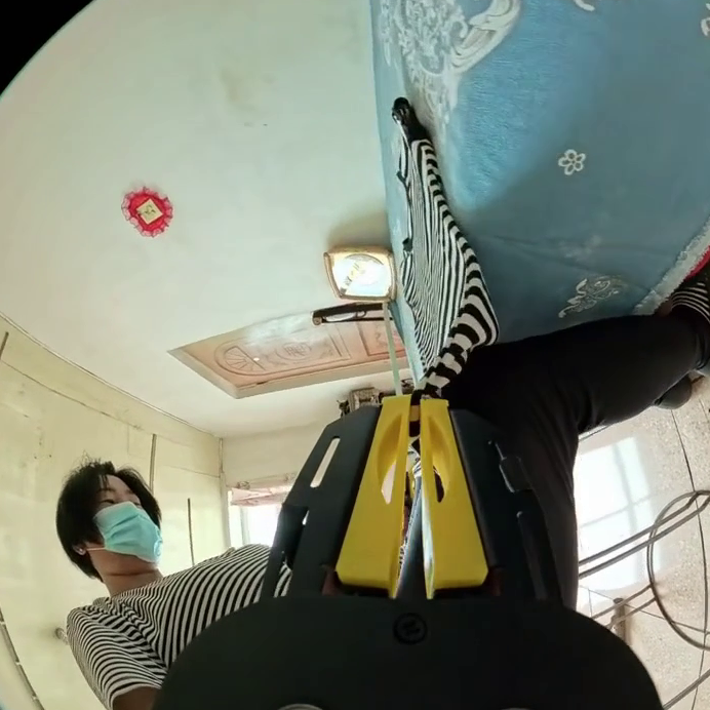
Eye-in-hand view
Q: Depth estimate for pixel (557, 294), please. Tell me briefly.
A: Around 25.4 centimeters.
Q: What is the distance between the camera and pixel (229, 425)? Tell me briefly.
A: Roughly 316.6 centimeters.
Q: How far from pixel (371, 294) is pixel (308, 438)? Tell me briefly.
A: Just about 228.6 centimeters.
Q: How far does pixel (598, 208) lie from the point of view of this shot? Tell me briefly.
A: About 15.9 centimeters.
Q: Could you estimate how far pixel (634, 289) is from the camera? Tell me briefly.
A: Somewhere near 22.7 centimeters.
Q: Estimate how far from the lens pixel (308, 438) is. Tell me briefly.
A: Close to 325.1 centimeters.
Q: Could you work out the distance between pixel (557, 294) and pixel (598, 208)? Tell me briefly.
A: That's roughly 11.3 centimeters.
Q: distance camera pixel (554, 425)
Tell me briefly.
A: I'd say 17.9 centimeters.
